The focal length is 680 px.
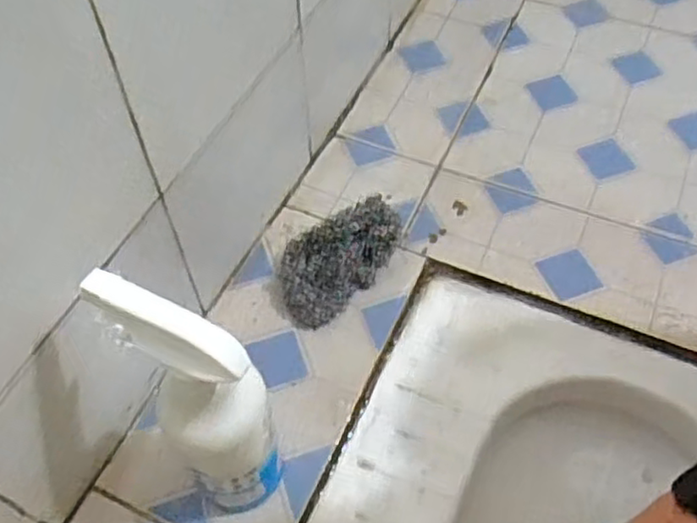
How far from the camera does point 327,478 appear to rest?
0.51 meters

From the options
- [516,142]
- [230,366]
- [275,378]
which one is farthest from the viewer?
[516,142]

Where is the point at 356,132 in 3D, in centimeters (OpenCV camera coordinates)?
(0.8, -13.4, 70.1)

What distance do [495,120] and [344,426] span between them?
359 millimetres

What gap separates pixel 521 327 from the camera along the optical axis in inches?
22.64

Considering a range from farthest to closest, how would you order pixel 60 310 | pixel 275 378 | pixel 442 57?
pixel 442 57 → pixel 275 378 → pixel 60 310

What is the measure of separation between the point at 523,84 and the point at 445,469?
421 mm

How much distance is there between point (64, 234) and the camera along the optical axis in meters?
0.40

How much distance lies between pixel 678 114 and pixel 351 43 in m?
0.35

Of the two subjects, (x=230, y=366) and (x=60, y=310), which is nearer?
(x=230, y=366)

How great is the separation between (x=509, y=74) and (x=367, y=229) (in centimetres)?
28.3

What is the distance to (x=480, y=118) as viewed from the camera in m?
0.70

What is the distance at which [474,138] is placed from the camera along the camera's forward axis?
0.69 metres

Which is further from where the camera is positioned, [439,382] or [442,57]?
[442,57]

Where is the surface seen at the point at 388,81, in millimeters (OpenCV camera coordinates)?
(43, -195, 734)

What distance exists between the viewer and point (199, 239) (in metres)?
0.62

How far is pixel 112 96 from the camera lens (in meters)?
0.40

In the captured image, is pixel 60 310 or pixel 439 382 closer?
pixel 60 310

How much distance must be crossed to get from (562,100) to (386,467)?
425 mm

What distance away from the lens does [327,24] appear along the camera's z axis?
27.46 inches

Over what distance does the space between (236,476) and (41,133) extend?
239mm

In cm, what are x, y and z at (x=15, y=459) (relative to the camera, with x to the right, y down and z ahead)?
(-20.3, 12.1, 40.9)

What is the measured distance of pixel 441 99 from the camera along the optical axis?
719 millimetres
